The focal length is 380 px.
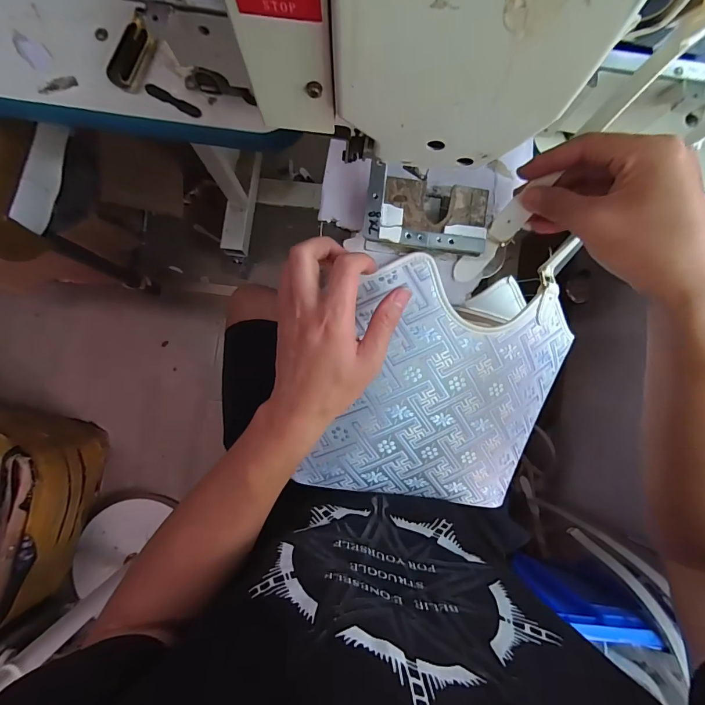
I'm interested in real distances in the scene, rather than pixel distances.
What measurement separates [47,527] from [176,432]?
374 mm

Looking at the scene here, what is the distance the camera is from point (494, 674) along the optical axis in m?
0.218

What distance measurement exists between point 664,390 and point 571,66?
23.7 cm

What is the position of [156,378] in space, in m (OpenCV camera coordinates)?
(-0.607, 0.082, 1.179)

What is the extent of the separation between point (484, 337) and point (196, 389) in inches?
40.63

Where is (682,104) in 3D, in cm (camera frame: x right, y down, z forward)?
(32.1, -24.1, 37.1)

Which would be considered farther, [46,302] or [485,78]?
[46,302]

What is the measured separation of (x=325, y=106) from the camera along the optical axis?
20.2 centimetres

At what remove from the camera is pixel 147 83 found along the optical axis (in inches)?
18.66

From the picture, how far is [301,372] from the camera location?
30.2cm

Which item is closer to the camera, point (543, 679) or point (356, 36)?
point (356, 36)

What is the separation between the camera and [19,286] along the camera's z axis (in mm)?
1098

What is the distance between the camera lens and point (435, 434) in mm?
402

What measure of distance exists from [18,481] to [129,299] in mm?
556

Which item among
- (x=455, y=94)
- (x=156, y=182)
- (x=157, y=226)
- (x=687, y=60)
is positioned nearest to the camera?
(x=455, y=94)

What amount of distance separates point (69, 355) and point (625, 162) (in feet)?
4.696

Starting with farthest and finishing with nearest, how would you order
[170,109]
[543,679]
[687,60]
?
[170,109] → [687,60] → [543,679]

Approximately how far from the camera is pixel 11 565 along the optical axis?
2.725 ft

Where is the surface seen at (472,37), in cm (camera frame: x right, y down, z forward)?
(4.6, -12.0, 14.5)

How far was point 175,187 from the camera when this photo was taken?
3.190 feet

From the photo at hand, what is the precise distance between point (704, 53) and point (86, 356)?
4.779 feet

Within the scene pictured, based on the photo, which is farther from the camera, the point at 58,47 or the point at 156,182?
the point at 156,182

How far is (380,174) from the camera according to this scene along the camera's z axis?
318mm
